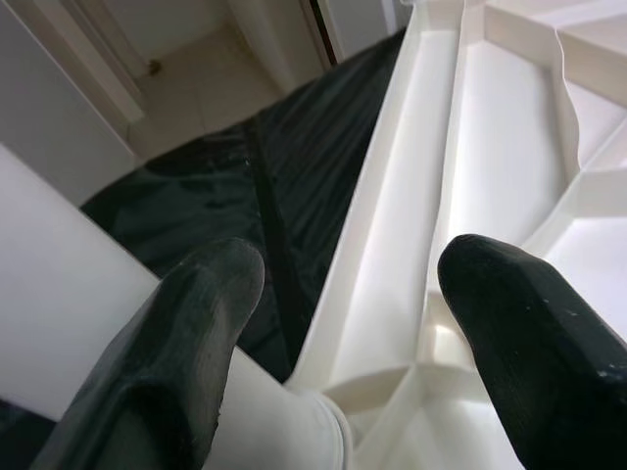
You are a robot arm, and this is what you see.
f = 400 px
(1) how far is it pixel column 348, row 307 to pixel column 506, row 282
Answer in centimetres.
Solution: 12.5
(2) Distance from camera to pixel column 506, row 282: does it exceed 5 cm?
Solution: yes
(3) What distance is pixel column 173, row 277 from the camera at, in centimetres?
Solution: 7.3
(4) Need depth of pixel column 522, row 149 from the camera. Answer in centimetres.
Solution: 22.6
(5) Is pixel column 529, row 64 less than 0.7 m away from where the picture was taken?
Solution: yes
